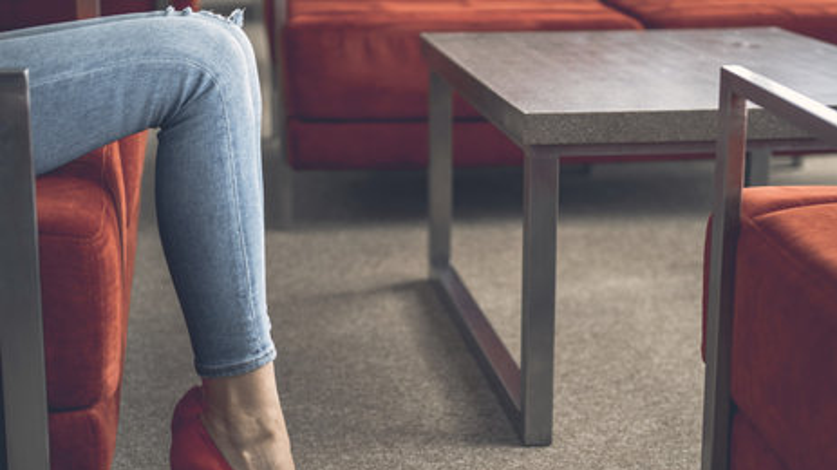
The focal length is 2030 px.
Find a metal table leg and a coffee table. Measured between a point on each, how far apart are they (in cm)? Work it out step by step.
Metal table leg: pixel (537, 279), depth ≈ 244.1 cm
Coffee table: pixel (595, 125), depth ≈ 237.7 cm
Offset in the image plane ≈ 19.0 cm
Depth offset = 244.1 - 237.7 = 6.4 cm
Total distance = √(offset in the image plane² + depth offset²) = √(19.0² + 6.4²) = 20.0 cm
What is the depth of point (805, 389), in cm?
172.4
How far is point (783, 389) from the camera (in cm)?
176.9
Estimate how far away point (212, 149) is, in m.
2.045
